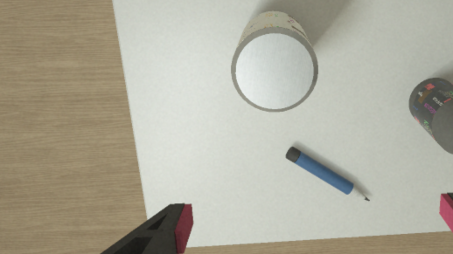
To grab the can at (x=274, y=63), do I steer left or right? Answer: Left
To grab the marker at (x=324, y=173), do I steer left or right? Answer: Right
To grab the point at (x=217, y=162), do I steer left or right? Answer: Left
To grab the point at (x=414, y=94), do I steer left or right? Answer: Right
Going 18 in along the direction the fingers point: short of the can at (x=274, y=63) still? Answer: Nope
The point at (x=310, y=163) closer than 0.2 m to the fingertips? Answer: Nope
